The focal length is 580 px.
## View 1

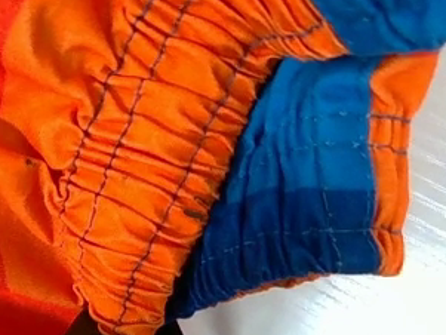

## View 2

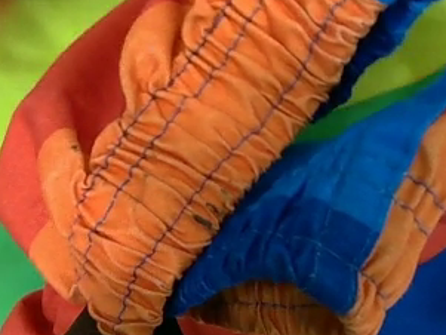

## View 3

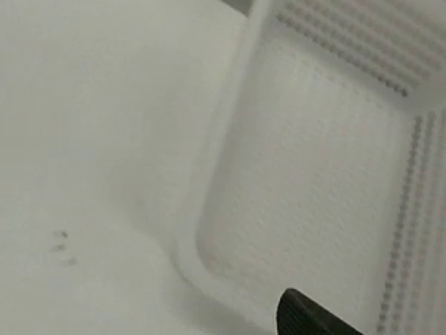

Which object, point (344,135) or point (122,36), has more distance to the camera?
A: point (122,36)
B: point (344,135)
B

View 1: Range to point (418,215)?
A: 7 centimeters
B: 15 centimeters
B

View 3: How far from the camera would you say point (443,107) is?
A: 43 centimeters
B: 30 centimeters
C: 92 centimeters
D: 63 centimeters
D

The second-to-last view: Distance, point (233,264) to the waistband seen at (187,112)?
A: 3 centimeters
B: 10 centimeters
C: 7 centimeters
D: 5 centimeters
A

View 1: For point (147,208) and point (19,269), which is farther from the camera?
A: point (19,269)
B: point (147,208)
A

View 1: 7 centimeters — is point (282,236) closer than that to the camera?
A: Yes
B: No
B

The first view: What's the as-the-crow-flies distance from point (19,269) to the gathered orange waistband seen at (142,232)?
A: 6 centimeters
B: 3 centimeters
A

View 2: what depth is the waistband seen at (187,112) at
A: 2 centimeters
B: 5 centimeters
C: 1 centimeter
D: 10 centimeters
D

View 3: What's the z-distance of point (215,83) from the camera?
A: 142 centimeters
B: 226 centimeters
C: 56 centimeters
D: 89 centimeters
C

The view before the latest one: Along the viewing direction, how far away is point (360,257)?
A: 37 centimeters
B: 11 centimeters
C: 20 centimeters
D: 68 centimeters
B

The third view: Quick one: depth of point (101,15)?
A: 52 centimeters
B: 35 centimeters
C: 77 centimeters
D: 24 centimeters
A

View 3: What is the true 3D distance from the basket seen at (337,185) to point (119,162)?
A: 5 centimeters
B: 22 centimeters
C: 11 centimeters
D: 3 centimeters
B

